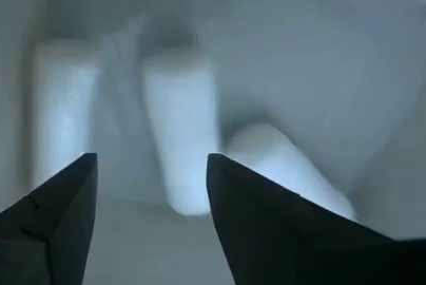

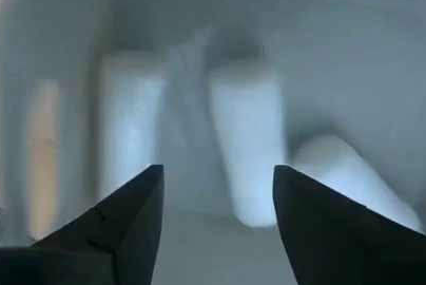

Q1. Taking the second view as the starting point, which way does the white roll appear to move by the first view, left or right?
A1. left

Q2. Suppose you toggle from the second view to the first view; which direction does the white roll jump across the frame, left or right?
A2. left

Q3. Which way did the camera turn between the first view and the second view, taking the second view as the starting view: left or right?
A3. right

